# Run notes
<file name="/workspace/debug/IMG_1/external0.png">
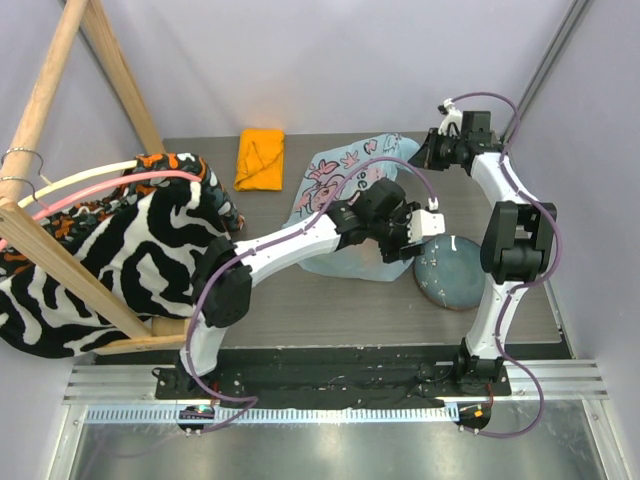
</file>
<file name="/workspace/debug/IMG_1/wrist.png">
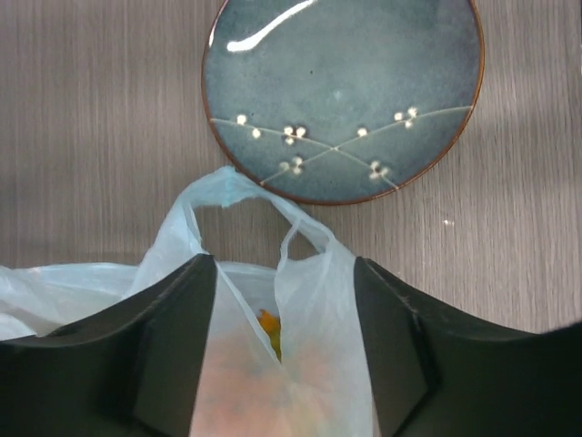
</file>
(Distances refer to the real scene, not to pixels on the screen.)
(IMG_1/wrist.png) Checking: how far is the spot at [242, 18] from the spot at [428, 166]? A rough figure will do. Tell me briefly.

Just about 19 centimetres.

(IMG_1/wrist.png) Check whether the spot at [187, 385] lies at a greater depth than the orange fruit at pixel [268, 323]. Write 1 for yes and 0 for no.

0

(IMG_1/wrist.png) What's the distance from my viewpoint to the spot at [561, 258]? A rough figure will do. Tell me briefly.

26 centimetres from the camera.

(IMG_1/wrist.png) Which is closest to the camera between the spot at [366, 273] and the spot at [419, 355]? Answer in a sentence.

I'd say the spot at [419, 355].

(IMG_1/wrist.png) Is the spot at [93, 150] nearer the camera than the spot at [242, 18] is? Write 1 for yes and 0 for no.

0

